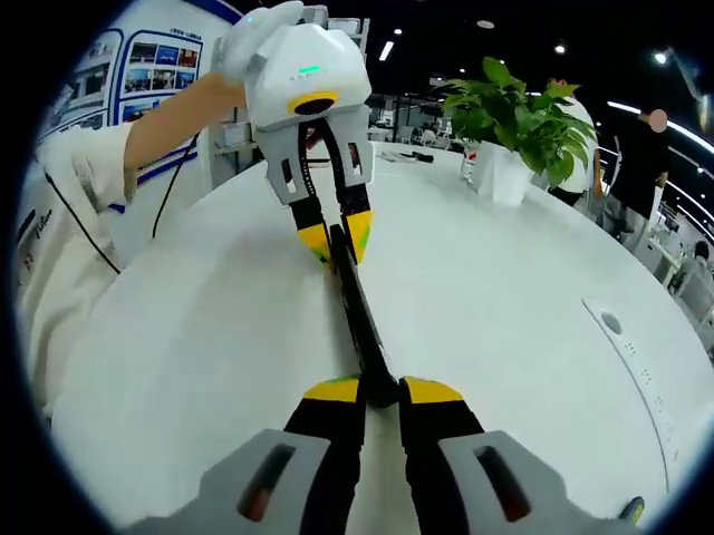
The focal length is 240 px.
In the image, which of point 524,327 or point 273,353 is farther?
point 524,327

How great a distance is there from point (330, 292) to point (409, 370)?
8.8cm

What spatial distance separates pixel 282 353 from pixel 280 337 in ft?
0.05

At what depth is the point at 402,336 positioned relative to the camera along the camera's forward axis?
15.6 cm

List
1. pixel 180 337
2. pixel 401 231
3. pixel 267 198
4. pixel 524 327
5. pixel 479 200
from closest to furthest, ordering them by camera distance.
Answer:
pixel 180 337
pixel 524 327
pixel 401 231
pixel 267 198
pixel 479 200

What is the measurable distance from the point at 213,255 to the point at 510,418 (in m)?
0.30

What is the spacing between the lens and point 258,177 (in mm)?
476

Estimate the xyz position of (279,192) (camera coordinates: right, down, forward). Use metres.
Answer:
(-0.072, -0.060, 0.157)

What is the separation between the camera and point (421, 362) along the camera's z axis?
139 millimetres

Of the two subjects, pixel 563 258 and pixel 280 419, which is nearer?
pixel 280 419

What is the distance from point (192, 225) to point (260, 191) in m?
0.16

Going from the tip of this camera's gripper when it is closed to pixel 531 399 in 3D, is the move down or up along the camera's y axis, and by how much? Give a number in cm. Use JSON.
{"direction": "down", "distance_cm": 2.8}

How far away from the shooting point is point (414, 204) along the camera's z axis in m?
0.38

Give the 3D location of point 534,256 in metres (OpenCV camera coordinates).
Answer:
(0.223, -0.023, 0.276)

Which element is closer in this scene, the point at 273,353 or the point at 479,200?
the point at 273,353

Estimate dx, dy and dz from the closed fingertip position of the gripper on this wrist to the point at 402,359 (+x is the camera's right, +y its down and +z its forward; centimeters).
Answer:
(0.5, -0.1, 1.3)

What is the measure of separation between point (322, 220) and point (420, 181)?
0.42 m

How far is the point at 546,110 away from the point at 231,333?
570mm

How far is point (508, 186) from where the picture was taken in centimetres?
44.8

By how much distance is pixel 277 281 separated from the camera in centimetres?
19.0

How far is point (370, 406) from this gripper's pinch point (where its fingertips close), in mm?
26

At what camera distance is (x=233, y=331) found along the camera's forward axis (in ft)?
0.46

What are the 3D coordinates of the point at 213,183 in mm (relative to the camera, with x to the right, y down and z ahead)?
(-1705, -947, 1899)

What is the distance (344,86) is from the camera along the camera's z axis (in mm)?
89

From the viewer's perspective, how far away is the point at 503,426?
0.331 feet

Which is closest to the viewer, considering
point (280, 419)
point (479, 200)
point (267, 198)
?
point (280, 419)

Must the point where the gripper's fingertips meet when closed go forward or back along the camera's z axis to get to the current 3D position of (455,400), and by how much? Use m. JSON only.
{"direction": "back", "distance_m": 0.044}
